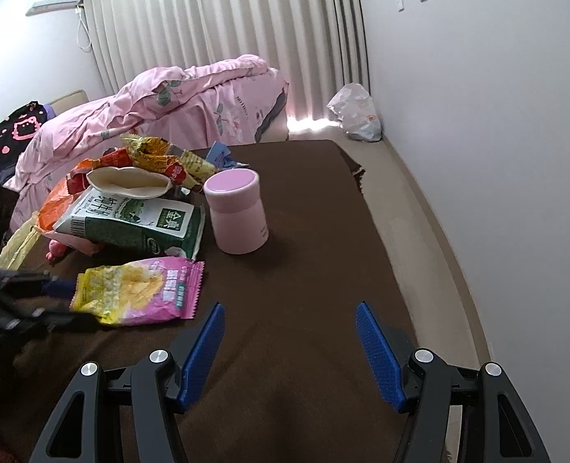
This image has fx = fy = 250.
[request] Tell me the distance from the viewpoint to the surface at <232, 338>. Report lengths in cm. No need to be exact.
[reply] 16cm
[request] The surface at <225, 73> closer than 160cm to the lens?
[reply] yes
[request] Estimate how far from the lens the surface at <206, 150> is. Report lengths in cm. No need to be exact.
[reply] 48cm
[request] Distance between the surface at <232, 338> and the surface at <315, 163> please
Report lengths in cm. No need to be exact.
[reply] 31cm
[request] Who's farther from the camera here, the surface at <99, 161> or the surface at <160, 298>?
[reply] the surface at <99, 161>
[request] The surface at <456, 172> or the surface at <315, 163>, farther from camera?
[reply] the surface at <456, 172>
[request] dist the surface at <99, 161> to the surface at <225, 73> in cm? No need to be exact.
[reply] 69cm
